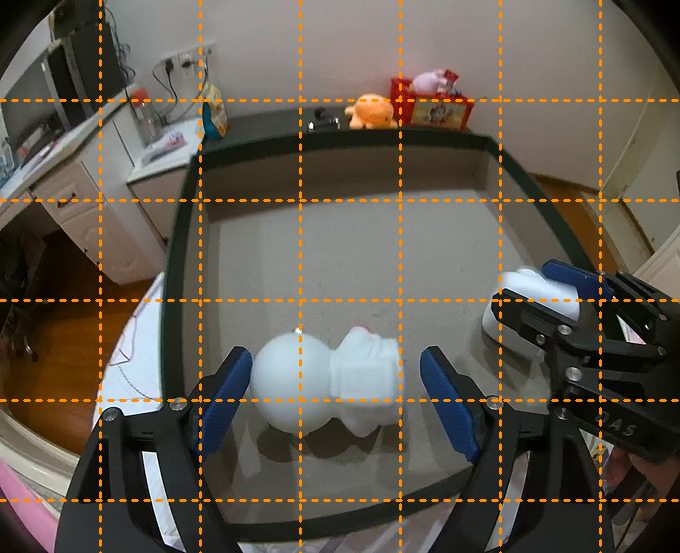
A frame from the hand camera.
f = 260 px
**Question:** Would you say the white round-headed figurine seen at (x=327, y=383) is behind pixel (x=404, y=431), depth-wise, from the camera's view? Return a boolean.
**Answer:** False

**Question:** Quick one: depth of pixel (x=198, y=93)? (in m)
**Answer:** Roughly 0.777m.

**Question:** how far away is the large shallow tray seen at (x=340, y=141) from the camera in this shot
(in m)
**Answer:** Maybe 0.188m.

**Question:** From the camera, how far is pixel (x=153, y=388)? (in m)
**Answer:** The camera is 0.134m from pixel (x=153, y=388).

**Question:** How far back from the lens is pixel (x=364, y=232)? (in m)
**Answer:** Its depth is about 0.201m.

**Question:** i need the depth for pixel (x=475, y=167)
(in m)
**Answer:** Pixel (x=475, y=167) sits about 0.224m away.

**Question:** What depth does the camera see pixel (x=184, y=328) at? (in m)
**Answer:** Its depth is about 0.121m.

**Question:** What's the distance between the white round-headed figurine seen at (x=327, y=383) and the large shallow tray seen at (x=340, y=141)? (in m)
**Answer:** Just about 0.176m.

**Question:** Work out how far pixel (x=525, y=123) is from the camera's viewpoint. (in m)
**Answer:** Depth: 1.100m.

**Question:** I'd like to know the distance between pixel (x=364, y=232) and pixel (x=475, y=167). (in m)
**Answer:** 0.148m

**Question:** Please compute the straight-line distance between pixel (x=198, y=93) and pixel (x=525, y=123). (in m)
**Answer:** About 1.818m apart.

